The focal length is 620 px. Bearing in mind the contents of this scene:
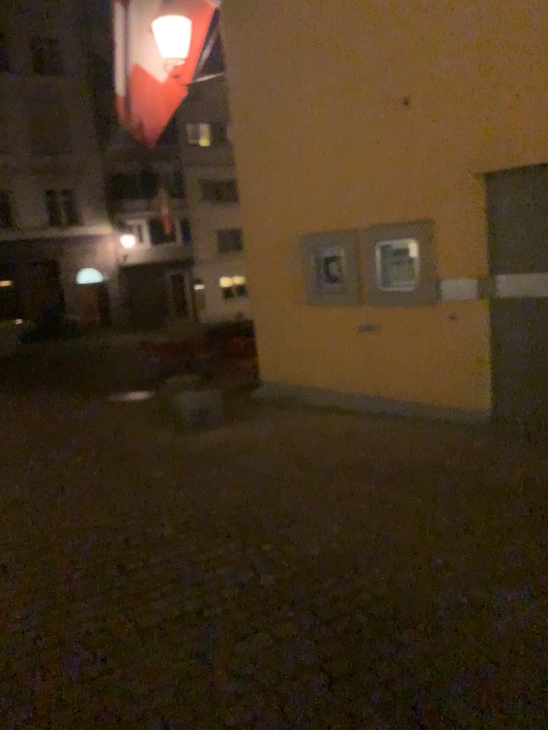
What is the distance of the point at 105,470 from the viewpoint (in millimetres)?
4996

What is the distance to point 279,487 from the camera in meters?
4.29

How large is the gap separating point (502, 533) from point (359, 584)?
91cm

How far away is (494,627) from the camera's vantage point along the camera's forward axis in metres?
2.47

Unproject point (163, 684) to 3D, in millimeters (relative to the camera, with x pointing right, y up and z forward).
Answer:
(-408, -1214, 2285)

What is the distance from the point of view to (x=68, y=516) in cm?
409

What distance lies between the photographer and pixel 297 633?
254 centimetres

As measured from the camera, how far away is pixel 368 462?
184 inches

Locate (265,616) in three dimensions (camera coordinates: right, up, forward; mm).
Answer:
(-32, -1127, 2682)

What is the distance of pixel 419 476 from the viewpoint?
4.27 meters

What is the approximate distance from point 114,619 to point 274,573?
78 centimetres

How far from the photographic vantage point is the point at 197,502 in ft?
13.6

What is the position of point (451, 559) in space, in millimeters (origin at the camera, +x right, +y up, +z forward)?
(885, -1004, 3064)

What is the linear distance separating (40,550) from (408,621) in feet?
7.15

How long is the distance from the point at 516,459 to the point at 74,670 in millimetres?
3143

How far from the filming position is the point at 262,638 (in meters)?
2.52
